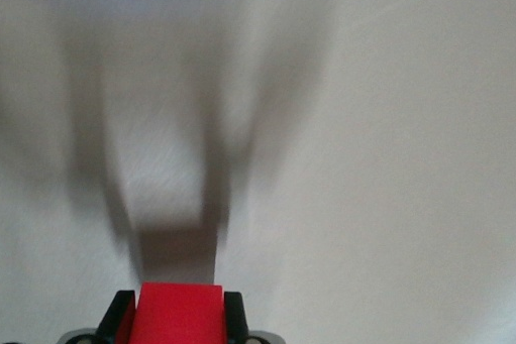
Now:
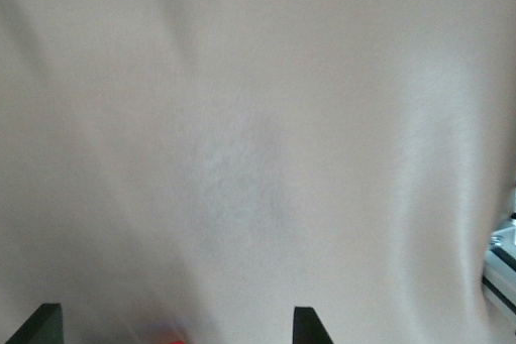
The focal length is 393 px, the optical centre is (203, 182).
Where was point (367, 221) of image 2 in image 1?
[488, 255]
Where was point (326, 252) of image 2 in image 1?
[400, 286]
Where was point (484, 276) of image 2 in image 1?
out of view
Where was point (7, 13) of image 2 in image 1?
out of view
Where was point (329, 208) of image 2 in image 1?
[453, 212]
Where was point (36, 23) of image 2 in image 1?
out of view
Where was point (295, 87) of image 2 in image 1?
out of view
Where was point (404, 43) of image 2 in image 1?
out of view
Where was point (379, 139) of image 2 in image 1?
out of view
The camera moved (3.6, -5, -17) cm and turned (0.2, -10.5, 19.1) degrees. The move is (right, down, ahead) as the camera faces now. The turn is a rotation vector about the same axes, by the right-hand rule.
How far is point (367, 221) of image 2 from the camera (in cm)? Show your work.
Same point in image 1: (488, 255)
Lens distortion: small
Without the rotation = (488, 255) rotated by (-0.2, 10.5, -19.1) degrees = (626, 141)
Shift in x = 626 - 367 = 259 px
Pixels from centre = 626 - 203 = 423 px
Depth = (focal length · move right - pixels from centre · move ahead) / shift = (393 · 3.6 - 423 · (-17)) / 259 = (1414.8 - (-7191)) / 259 = 8605.8 / 259 = 33.2 cm
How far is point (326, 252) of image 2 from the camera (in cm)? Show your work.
Same point in image 1: (400, 286)
Lens distortion: small
Without the rotation = (400, 286) rotated by (-0.2, 10.5, -19.1) degrees = (528, 209)
Shift in x = 528 - 326 = 202 px
Pixels from centre = 528 - 203 = 325 px
Depth = (focal length · move right - pixels from centre · move ahead) / shift = (393 · 3.6 - 325 · (-17)) / 202 = (1414.8 - (-5525)) / 202 = 6939.8 / 202 = 34.4 cm
